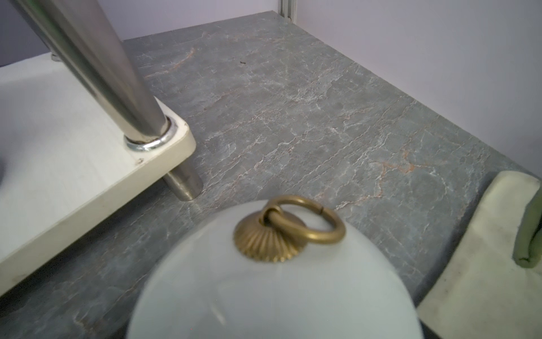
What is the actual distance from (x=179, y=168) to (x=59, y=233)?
0.06 m

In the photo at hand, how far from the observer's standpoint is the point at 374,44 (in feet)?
1.06

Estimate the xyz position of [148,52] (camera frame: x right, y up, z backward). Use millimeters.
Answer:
(-218, 184, -333)

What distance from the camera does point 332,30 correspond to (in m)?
0.39

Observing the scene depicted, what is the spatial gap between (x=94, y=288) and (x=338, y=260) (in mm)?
161

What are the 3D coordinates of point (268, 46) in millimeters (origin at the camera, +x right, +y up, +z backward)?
(-6, 202, -348)

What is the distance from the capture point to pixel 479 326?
11.3 cm

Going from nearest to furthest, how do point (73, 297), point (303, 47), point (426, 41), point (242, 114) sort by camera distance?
1. point (73, 297)
2. point (242, 114)
3. point (426, 41)
4. point (303, 47)

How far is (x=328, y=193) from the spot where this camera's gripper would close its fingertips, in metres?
0.10

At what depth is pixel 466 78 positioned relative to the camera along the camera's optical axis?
0.24 m

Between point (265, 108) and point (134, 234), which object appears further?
point (265, 108)

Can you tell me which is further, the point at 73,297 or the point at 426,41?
the point at 426,41

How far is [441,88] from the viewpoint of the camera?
26.4 cm

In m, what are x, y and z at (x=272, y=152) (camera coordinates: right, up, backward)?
(0.001, 0.013, -0.199)

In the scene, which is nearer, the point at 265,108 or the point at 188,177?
the point at 188,177

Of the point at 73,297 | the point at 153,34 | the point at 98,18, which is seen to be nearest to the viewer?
the point at 98,18

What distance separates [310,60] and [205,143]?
222 mm

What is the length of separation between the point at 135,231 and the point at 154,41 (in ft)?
1.18

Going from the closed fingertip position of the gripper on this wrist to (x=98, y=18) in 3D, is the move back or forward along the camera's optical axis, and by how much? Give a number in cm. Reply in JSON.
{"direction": "back", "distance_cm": 1.8}

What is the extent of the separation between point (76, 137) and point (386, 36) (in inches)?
15.68

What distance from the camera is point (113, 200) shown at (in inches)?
4.08

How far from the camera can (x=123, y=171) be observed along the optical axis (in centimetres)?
10.5

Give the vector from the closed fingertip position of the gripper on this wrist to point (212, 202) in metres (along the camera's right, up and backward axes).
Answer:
(-0.053, 0.020, -0.070)

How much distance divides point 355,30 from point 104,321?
0.47 meters

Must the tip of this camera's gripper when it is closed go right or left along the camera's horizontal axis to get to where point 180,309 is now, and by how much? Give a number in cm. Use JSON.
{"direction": "left", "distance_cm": 3.0}

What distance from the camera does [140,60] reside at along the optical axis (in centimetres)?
31.7

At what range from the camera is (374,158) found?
195 mm
